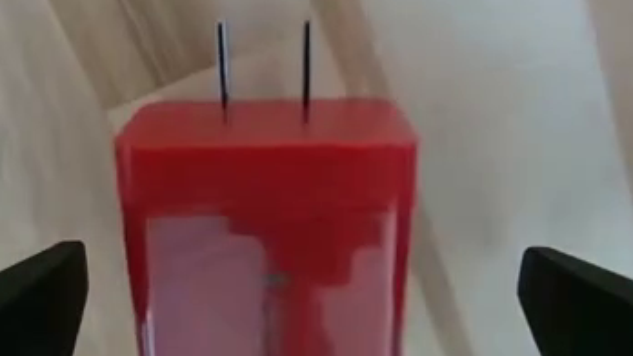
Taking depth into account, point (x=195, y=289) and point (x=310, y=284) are 0.7 in apart.
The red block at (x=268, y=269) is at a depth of 3.4 in.
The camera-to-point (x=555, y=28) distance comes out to 4.1 in.
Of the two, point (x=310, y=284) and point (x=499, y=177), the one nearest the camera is point (x=310, y=284).
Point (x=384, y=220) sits 3.4 in from the camera.
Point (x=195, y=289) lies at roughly 3.4 in from the camera.
